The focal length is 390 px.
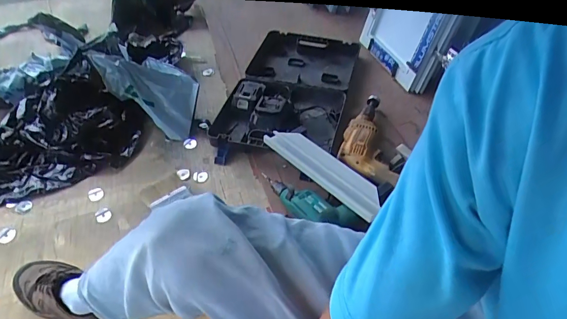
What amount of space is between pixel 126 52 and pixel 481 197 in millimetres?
1204

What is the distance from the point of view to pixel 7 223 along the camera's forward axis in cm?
86.6

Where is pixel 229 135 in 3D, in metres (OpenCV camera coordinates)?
(-0.138, -0.060, 0.995)

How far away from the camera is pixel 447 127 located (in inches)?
9.23

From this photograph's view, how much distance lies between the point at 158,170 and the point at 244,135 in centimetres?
23.1

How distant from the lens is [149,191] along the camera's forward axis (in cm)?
90.7

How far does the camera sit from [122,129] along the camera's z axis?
1025 mm

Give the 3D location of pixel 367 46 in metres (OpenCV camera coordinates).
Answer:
(0.270, -0.362, 1.260)

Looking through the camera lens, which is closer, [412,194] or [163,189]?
[412,194]

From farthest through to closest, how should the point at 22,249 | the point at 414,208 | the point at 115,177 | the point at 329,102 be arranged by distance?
the point at 329,102, the point at 115,177, the point at 22,249, the point at 414,208

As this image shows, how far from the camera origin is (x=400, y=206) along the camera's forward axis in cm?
25.9

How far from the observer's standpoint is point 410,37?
129.4cm

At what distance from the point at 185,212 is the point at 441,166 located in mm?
233

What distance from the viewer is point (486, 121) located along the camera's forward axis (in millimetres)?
212

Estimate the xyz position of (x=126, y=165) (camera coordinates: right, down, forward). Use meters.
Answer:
(-0.391, 0.015, 0.979)

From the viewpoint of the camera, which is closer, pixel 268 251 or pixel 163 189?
pixel 268 251

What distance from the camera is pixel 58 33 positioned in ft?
3.857

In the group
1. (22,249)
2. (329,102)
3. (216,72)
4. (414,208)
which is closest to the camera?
(414,208)

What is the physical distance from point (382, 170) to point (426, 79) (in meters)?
0.395

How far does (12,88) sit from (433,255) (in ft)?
4.207

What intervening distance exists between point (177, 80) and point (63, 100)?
1.071ft

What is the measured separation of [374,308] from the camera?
0.247m

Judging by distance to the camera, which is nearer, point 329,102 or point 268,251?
point 268,251
